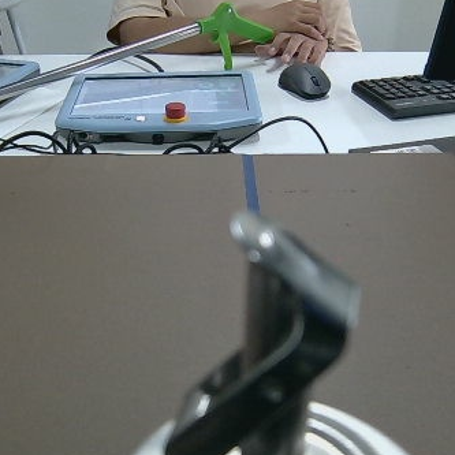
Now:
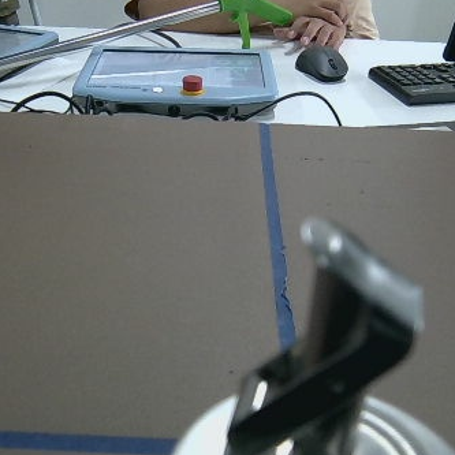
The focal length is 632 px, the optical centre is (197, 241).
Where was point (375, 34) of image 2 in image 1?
[357, 46]
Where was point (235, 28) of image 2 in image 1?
[216, 47]
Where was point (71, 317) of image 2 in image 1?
[57, 381]
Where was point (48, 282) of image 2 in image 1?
[32, 342]
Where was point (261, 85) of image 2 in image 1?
[244, 107]
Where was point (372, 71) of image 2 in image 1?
[355, 86]
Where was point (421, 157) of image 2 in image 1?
[406, 183]
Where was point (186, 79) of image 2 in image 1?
[169, 107]
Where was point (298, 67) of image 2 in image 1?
[281, 85]
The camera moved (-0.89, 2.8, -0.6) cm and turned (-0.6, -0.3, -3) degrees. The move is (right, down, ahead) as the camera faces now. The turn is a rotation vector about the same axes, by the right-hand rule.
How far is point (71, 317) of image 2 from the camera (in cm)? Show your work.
In image 1: (57, 381)
Lens distortion: small
Without the rotation = (57, 381) rotated by (0.6, 0.3, 3) degrees = (54, 367)
Parallax in y = 367 − 317 = 50 px
Pixels from centre = 367 − 241 = 126 px
Depth = (focal length × move down − pixels from centre × move ahead) ÷ parallax = (632 × 2.8 − 126 × (-0.6)) ÷ 50 = (1769.6 − (-75.6)) ÷ 50 = 1845.2 ÷ 50 = 36.9 cm
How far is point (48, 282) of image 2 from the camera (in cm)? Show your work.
In image 1: (32, 342)
Lens distortion: small
Without the rotation = (32, 342) rotated by (0.6, 0.3, 3) degrees = (31, 326)
Parallax in y = 326 − 282 = 44 px
Pixels from centre = 326 − 241 = 85 px
Depth = (focal length × move down − pixels from centre × move ahead) ÷ parallax = (632 × 2.8 − 85 × (-0.6)) ÷ 44 = (1769.6 − (-51)) ÷ 44 = 1820.6 ÷ 44 = 41.4 cm
